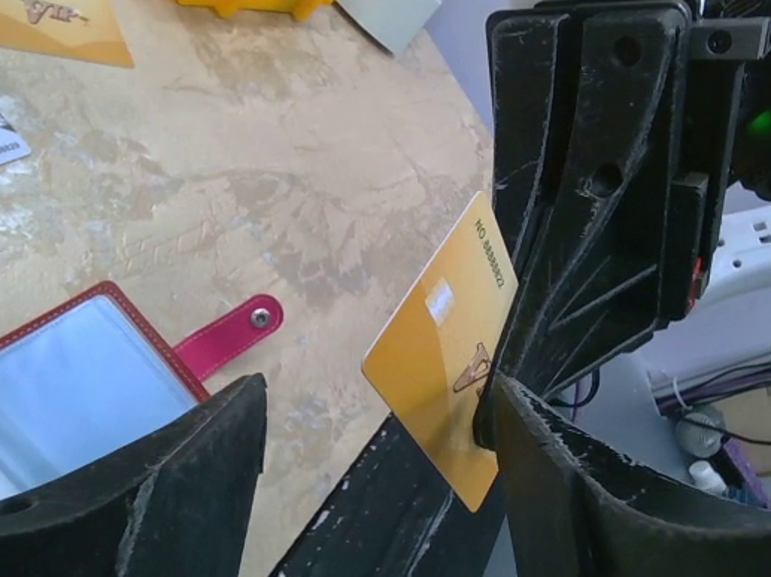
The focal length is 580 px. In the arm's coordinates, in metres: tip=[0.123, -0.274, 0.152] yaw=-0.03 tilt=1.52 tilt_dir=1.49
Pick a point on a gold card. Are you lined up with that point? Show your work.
Gold card: pixel (445, 343)
Spot straight below the gripper: (377, 391)
Offset right in the picture ≈ 0.003 m
Offset up in the picture ≈ 0.005 m
Picture right, in the arm's axes = (cos(yaw), sin(yaw)) = (cos(-0.03), sin(-0.03)) = (1.000, -0.030)
Picture up, in the arm's axes = (-sin(yaw), cos(yaw)) = (0.030, 1.000)
Move = offset right × picture right + offset up × picture up = 0.003 × (1.000, -0.030) + 0.005 × (0.030, 1.000) = (0.003, 0.005) m
New position = tip + move = (0.123, -0.274) + (0.003, 0.005) = (0.126, -0.269) m
Length of the move = √(0.003² + 0.005²) = 0.006 m
Lined up (within 0.02 m)? 0.006 < 0.02, so yes
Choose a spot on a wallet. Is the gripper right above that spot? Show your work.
Wallet: pixel (55, 395)
Spot straight below the gripper: (377, 391)
Offset right in the picture ≈ -0.041 m
Offset up in the picture ≈ 0.030 m
Picture right, in the arm's axes = (cos(yaw), sin(yaw)) = (cos(-0.03), sin(-0.03)) = (1.000, -0.030)
Picture up, in the arm's axes = (-sin(yaw), cos(yaw)) = (0.030, 1.000)
Move = offset right × picture right + offset up × picture up = -0.041 × (1.000, -0.030) + 0.030 × (0.030, 1.000) = (-0.040, 0.031) m
New position = tip + move = (0.123, -0.274) + (-0.040, 0.031) = (0.083, -0.243) m
Length of the move = √((-0.040)² + 0.031²) = 0.051 m
Lined up (within 0.02 m)? 0.051 ≥ 0.02, so no
